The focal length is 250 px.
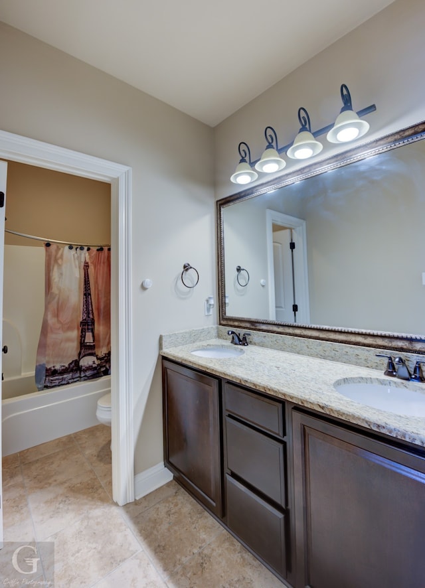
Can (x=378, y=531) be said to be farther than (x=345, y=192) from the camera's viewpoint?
No

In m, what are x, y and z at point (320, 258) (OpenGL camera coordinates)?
(0.66, 0.22, -1.56)

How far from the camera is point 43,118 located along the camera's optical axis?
140 centimetres

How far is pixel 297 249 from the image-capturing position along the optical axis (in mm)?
1675

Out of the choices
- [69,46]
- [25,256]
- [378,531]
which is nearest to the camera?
[378,531]

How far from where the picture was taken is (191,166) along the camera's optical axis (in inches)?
80.3

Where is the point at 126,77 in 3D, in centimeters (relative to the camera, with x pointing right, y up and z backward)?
(-56, 142, -167)

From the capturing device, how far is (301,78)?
5.20 feet

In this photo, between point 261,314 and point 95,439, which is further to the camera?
point 95,439

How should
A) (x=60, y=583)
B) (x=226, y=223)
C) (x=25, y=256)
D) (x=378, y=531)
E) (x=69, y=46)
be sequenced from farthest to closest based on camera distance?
(x=25, y=256)
(x=226, y=223)
(x=69, y=46)
(x=60, y=583)
(x=378, y=531)

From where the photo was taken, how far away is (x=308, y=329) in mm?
1577

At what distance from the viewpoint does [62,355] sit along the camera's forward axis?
2584mm

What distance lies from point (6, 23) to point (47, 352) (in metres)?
2.37

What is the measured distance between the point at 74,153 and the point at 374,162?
1642 millimetres

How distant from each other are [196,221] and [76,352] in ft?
6.11

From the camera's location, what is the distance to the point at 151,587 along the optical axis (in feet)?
3.76

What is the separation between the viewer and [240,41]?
1.44 m

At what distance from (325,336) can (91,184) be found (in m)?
3.12

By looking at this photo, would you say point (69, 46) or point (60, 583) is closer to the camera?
point (60, 583)

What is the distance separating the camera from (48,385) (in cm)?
247

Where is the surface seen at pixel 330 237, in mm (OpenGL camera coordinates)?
(699, 333, -1511)

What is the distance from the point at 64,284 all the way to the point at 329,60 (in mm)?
2783

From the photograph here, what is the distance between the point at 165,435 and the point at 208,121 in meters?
2.49
